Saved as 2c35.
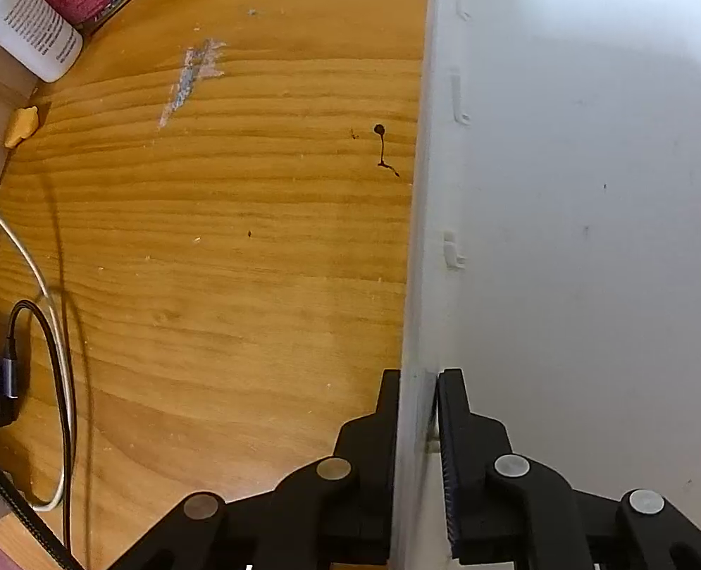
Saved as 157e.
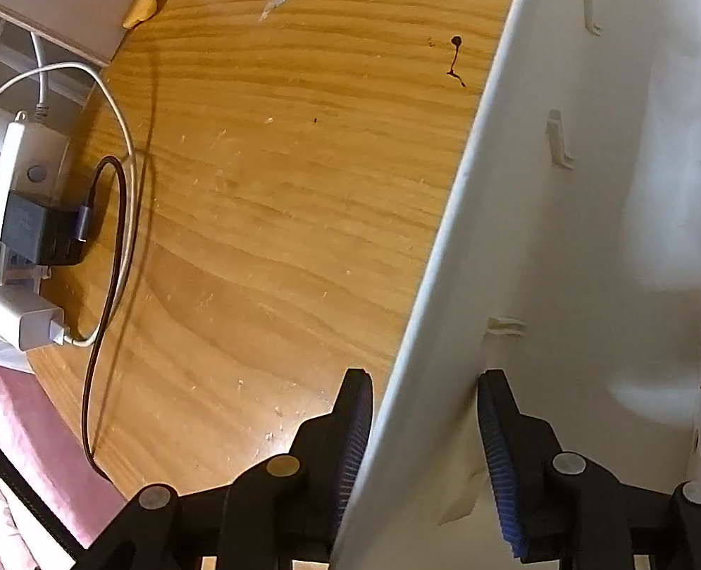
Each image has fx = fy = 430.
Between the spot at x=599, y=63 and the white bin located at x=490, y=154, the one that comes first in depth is the white bin located at x=490, y=154.
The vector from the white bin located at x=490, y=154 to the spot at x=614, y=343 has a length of 9cm.
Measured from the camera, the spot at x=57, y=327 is 30cm away.
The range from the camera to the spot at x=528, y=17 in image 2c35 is 17cm.
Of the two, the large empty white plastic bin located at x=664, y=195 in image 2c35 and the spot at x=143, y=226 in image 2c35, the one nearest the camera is the large empty white plastic bin located at x=664, y=195 in image 2c35.
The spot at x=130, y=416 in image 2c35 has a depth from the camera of 18cm.
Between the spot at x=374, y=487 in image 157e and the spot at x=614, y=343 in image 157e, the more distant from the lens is the spot at x=614, y=343 in image 157e.
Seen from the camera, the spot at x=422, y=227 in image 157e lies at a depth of 19cm.
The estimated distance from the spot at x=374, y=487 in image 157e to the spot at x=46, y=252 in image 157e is 31cm.
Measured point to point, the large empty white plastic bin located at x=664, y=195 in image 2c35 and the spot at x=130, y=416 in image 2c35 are 26cm apart.
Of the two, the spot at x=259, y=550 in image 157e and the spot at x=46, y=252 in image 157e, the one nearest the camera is the spot at x=259, y=550 in image 157e.
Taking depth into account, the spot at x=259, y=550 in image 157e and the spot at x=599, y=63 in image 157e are 19cm apart.
